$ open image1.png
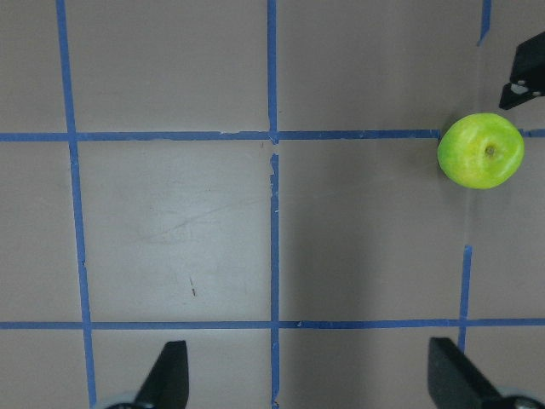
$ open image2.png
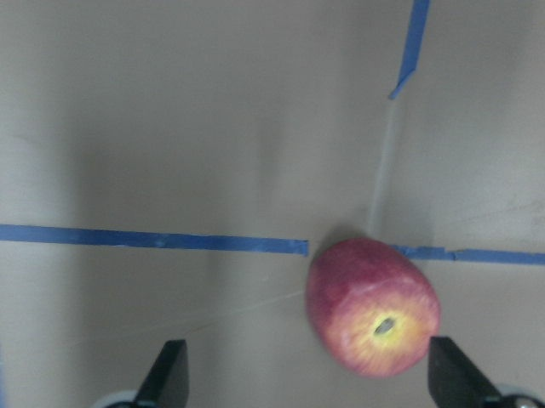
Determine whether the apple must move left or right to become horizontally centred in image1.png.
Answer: left
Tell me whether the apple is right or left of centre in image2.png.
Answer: right
